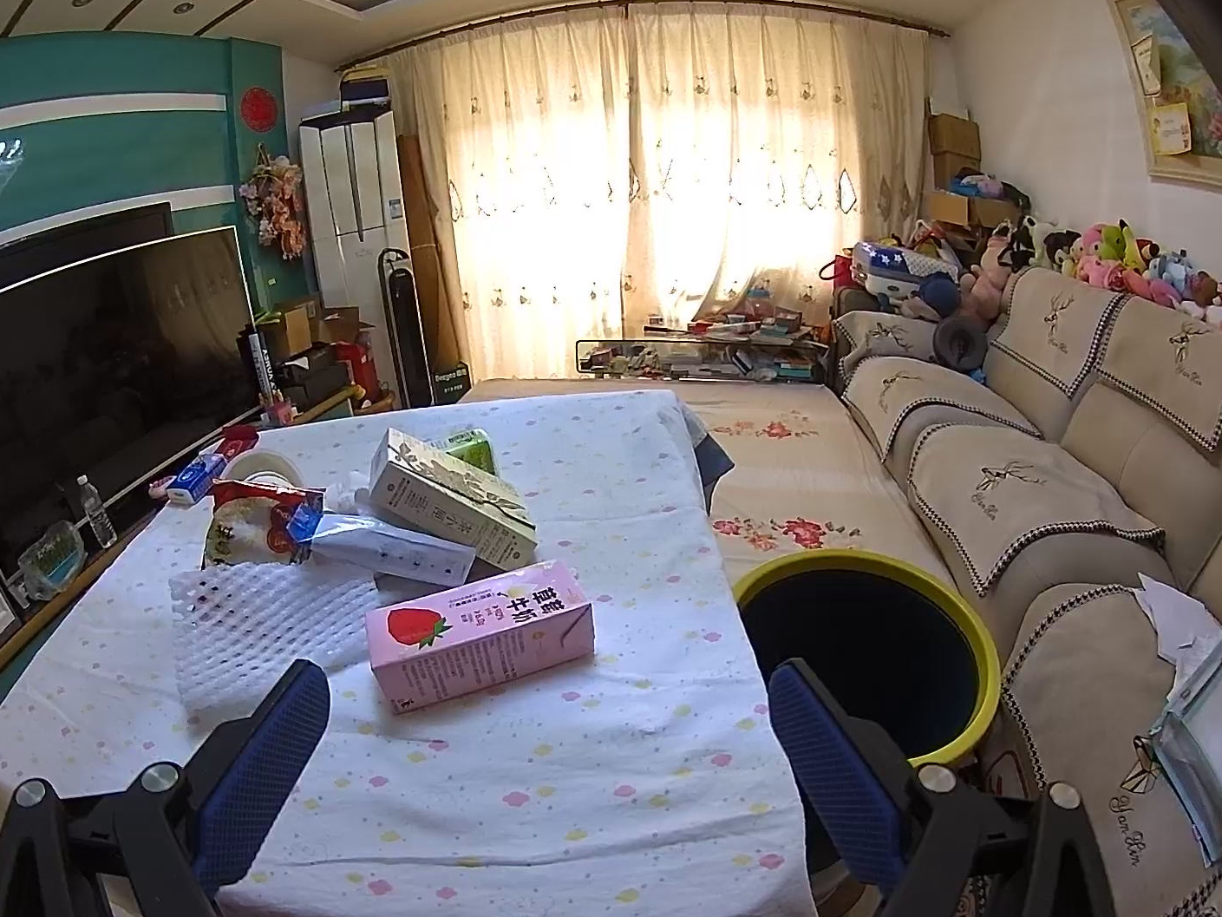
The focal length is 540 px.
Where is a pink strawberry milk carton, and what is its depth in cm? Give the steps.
Position in the image: (511, 625)
Opposite edges: (371, 666), (590, 603)
Apparent span = √((590 − 371)² + (666 − 603)²) = 228 px
Physical span ≈ 12.1 cm
Distance = focal length × physical span ÷ apparent span = 540 × 12.1 ÷ 228 = 28.7 cm
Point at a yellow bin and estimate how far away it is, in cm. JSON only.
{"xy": [901, 652], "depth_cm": 39.5}
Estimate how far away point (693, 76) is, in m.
1.992
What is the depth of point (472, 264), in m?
2.832
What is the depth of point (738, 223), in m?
2.387
